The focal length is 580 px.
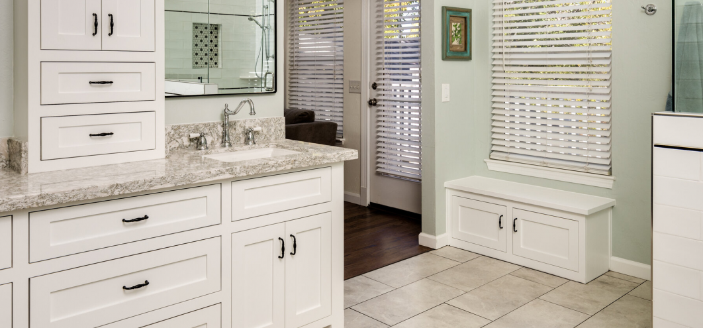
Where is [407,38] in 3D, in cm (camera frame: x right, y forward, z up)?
(48, 500, 109)

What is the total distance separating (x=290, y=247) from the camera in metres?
2.53

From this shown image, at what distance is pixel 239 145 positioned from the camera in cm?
297

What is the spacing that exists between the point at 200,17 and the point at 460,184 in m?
2.22

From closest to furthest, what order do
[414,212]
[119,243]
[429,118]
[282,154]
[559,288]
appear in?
[119,243] → [282,154] → [559,288] → [429,118] → [414,212]

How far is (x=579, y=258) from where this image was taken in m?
3.58

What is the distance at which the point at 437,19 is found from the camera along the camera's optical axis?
406cm

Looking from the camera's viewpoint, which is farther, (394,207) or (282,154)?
(394,207)

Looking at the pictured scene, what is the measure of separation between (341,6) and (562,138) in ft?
8.47

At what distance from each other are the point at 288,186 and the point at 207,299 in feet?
1.87

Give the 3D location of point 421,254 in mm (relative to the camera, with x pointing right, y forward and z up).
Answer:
(499, 4122, -640)

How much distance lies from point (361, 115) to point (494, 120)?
60.0 inches

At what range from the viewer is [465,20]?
4.23 metres

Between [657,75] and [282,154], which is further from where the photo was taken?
[657,75]

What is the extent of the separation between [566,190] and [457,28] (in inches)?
54.3

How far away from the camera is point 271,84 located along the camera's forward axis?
312 centimetres

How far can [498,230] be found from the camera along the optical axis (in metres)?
4.00

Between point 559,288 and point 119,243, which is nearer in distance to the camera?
point 119,243

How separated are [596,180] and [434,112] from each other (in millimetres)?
1171

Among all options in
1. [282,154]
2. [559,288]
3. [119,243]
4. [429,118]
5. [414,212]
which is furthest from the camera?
[414,212]

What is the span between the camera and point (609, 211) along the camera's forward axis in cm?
377

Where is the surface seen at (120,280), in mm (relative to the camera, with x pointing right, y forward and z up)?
(-804, 2049, -406)

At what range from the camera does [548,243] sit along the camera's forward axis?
3726 mm
